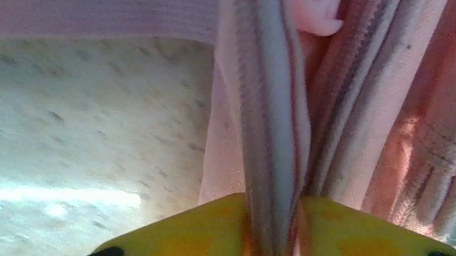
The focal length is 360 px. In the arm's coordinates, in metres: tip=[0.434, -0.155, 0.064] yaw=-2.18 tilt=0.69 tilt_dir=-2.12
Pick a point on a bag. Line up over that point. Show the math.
Bag: at (389, 33)
Where the gripper would land: (201, 145)
Gap right in the image ≈ 0.037 m
Gap up in the image ≈ 0.044 m
Image right, in the arm's axes = (cos(yaw), sin(yaw)) = (cos(-2.18), sin(-2.18)) = (-0.572, -0.820)
Image up, in the arm's axes = (-sin(yaw), cos(yaw)) = (0.820, -0.572)
Move = gap right × image right + gap up × image up = 0.037 × (-0.572, -0.820) + 0.044 × (0.820, -0.572) = (0.015, -0.056) m
New position = tip + move = (0.434, -0.155) + (0.015, -0.056) = (0.449, -0.211) m
Length of the move = √(0.015² + (-0.056)²) = 0.058 m
Already lined up (within 0.02 m)? 0.058 ≥ 0.02, so no
